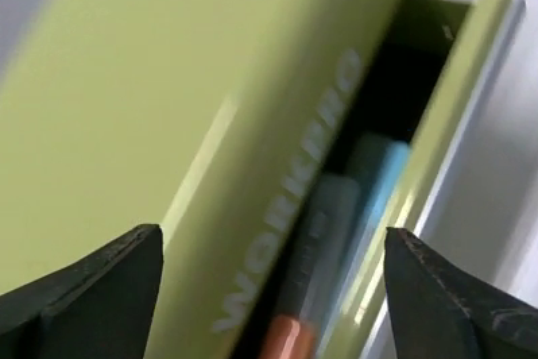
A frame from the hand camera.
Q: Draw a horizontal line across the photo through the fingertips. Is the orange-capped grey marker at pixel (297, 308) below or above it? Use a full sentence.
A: The orange-capped grey marker at pixel (297, 308) appears below the fingertips in the photo.
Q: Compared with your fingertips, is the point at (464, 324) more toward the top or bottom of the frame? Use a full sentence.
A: The point at (464, 324) is closer to the bottom edge than the fingertips.
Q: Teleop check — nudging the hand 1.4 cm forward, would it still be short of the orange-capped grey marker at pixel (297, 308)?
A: yes
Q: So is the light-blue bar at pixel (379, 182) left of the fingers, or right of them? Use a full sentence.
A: Relative to the end effector, the light-blue bar at pixel (379, 182) falls on the right.
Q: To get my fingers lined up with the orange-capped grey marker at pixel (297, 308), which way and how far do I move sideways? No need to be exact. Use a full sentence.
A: The horizontal offset in the image from the tool tip to the orange-capped grey marker at pixel (297, 308) is 1 cm to the right.
